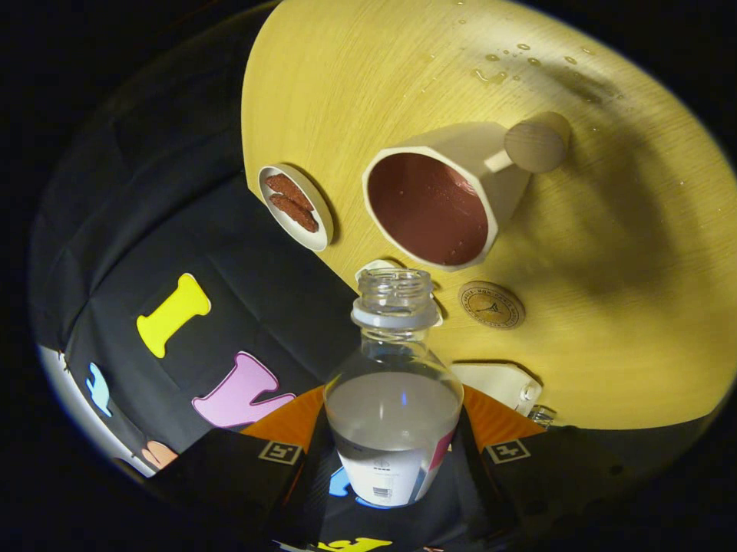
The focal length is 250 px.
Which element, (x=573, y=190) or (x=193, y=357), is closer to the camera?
(x=573, y=190)

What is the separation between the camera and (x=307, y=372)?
588 mm

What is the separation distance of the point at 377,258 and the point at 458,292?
144 mm

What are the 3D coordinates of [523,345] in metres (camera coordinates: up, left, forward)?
(-0.112, -0.217, 0.294)

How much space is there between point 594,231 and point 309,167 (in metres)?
0.35

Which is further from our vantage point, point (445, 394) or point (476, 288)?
point (476, 288)

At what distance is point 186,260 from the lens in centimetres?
64.6

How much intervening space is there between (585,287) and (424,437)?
0.20 meters

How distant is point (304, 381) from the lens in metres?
0.58

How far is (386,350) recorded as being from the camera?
9.7 cm

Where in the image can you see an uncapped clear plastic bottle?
(392, 399)

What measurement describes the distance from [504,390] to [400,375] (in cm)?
30.7

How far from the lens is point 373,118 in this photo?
191 millimetres

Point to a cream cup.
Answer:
[436,195]

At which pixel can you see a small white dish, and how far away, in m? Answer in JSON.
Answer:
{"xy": [296, 207], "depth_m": 0.421}

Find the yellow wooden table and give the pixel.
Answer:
(629, 292)

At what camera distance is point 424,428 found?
0.249ft

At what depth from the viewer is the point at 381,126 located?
0.637ft

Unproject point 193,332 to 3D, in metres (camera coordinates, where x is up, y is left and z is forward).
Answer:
(-0.173, 0.507, 0.574)

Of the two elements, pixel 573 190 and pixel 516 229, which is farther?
pixel 516 229

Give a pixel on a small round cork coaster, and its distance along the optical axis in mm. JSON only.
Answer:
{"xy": [490, 305], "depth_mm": 273}

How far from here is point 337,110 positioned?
0.21 metres
